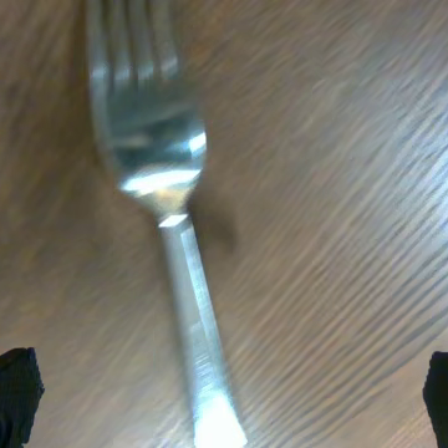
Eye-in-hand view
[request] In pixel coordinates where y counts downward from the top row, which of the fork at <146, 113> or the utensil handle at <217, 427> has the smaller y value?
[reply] the fork
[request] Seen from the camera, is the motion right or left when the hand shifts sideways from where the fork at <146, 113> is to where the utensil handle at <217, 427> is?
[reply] right
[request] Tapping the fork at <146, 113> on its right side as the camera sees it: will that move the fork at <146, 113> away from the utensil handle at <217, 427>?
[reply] yes
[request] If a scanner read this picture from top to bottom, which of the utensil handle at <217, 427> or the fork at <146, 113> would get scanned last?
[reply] the utensil handle
